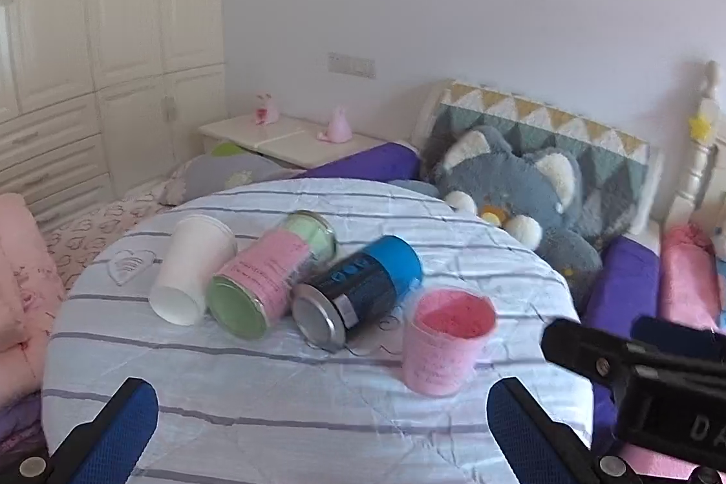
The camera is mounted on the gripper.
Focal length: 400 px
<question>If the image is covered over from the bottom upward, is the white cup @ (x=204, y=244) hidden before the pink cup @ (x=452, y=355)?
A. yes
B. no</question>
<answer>B</answer>
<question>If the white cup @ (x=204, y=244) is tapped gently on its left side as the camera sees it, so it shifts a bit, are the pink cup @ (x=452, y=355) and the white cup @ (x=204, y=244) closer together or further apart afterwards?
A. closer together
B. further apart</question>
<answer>A</answer>
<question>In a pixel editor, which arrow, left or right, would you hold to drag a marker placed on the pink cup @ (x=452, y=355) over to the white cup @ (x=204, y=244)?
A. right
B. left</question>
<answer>B</answer>
